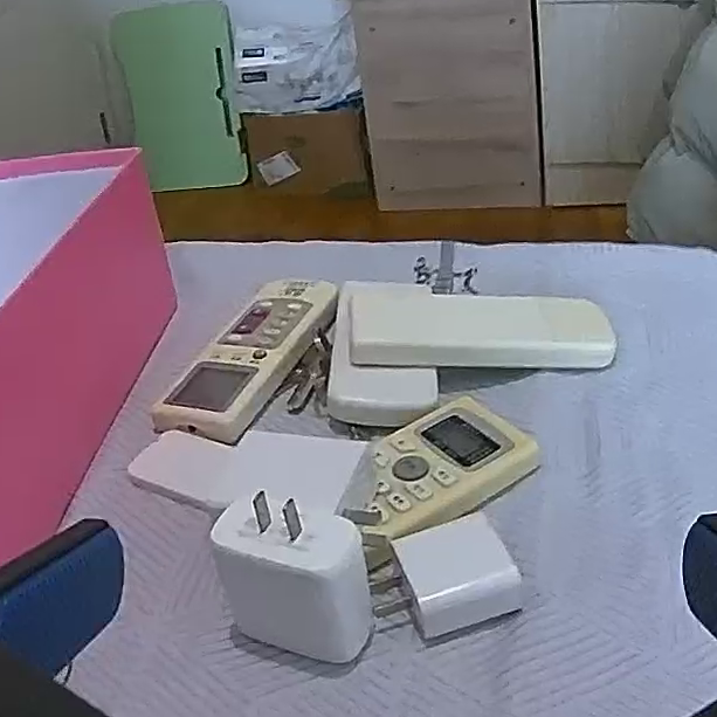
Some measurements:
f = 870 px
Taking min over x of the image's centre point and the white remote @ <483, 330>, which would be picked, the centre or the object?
The centre.
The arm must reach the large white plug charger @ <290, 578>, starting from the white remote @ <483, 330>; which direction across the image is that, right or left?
Left.
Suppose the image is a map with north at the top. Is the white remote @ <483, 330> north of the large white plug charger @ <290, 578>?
Yes.
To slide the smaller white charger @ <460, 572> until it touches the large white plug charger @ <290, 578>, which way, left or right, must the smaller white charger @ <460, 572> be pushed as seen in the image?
Left.
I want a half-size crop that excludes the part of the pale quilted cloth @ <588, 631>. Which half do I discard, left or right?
Right.
